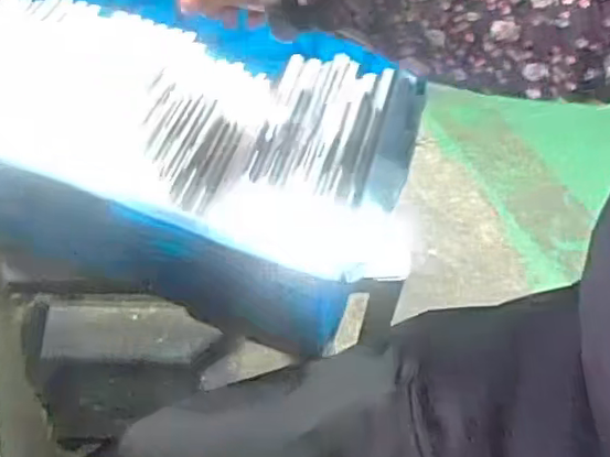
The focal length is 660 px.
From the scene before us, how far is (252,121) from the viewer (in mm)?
590

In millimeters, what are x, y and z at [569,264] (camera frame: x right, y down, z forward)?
(496, 63, 1374)

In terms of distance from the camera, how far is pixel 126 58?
22.43 inches

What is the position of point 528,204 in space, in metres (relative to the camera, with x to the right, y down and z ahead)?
(0.450, -0.056, 1.447)

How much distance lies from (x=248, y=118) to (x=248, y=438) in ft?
0.89

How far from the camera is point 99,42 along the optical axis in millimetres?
575

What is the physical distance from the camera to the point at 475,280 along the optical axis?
134.7 centimetres

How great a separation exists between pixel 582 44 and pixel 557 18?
20mm

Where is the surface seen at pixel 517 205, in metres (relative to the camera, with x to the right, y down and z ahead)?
(0.428, -0.054, 1.446)

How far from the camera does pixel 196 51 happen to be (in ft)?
1.89

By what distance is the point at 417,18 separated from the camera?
42.5 cm

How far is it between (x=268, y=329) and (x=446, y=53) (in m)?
0.27

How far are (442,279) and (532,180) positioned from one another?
1.032 ft

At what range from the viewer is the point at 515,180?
1468mm

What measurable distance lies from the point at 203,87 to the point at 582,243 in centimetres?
104.2

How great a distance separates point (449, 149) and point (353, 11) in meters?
1.09

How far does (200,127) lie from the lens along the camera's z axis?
22.57 inches

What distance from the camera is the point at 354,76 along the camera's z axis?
57.1 cm
